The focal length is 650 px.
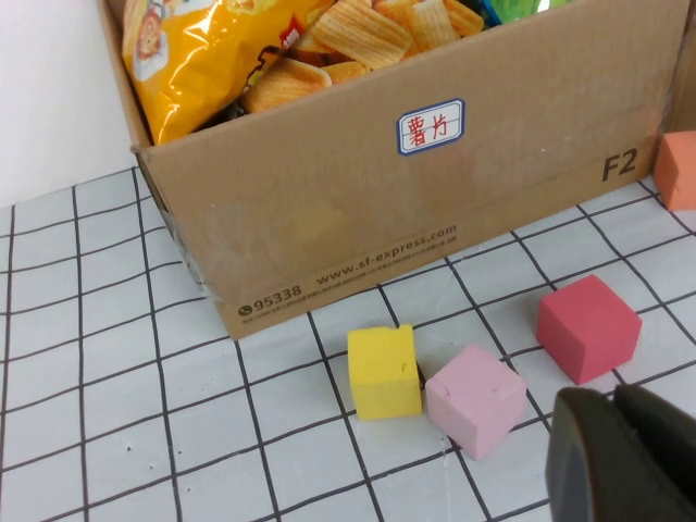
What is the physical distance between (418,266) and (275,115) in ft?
0.544

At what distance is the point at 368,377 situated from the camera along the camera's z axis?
342mm

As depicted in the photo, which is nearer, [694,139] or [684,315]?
[684,315]

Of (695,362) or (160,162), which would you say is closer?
(160,162)

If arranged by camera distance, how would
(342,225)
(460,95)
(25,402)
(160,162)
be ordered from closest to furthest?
1. (160,162)
2. (460,95)
3. (342,225)
4. (25,402)

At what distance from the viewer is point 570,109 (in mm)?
379

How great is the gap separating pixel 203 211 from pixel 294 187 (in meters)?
0.048

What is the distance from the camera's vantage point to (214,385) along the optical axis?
1.301 feet

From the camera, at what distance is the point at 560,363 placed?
0.367 meters

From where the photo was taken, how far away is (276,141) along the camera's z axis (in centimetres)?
31.6

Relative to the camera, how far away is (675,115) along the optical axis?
463 mm

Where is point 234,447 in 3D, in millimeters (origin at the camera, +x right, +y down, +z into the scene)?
(-61, 98, 366)

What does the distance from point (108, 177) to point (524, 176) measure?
344 millimetres

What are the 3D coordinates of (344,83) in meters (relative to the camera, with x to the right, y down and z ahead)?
(0.000, -0.089, 0.313)

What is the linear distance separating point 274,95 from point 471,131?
123 millimetres

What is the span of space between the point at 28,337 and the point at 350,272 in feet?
0.735

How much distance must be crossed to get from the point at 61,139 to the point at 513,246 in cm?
35.7

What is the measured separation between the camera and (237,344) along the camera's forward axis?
16.35 inches

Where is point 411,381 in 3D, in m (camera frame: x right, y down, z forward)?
(0.035, 0.057, 0.340)

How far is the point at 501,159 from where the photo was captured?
0.387 m

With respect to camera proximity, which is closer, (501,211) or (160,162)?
(160,162)

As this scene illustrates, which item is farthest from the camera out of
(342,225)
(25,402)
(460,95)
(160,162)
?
(25,402)

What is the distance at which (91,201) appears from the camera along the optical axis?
0.538 m
